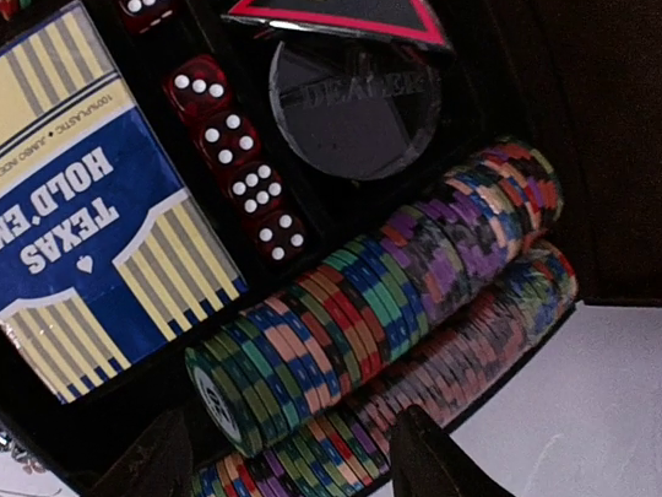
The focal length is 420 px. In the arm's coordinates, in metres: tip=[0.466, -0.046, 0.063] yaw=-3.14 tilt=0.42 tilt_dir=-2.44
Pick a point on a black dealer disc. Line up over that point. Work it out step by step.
Black dealer disc: pixel (354, 103)
Spot straight below the gripper: (276, 404)
Offset right in the image ≈ 0.038 m
Offset up in the image ≈ 0.080 m
Image right, in the arm's axes = (cos(yaw), sin(yaw)) = (cos(-3.14), sin(-3.14)) = (-1.000, -0.002)
Image up, in the arm's axes = (-sin(yaw), cos(yaw)) = (0.002, -1.000)
Move = offset right × image right + offset up × image up = 0.038 × (-1.000, -0.002) + 0.080 × (0.002, -1.000) = (-0.038, -0.080) m
New position = tip + move = (0.466, -0.046) + (-0.038, -0.080) = (0.428, -0.126) m
Distance to move = √((-0.038)² + (-0.080)²) = 0.089 m
Lined up already (within 0.02 m)? 0.089 ≥ 0.02, so no
